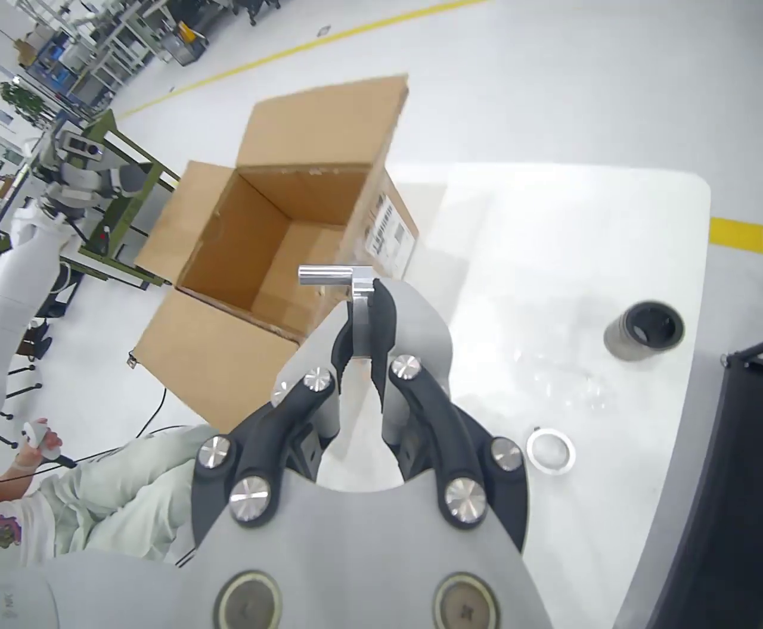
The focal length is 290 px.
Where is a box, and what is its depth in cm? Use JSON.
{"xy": [308, 193], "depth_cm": 47.6}
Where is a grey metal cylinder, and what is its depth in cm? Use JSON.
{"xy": [650, 328], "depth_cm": 25.3}
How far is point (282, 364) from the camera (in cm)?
31.2
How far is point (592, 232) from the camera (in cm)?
36.3
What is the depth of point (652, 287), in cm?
31.3
